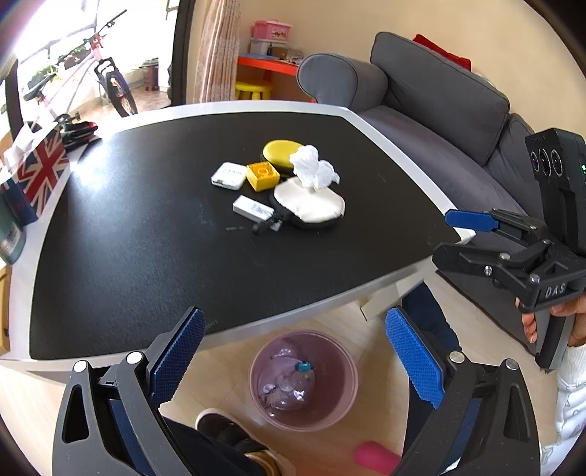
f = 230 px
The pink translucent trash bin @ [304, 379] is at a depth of 20.8 in.
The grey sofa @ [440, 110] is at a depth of 30.4 in.
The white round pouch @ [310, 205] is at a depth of 10.0 in.
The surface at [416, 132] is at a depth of 28.2 in.
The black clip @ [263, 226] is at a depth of 8.8 in.
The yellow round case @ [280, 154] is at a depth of 11.3 in.
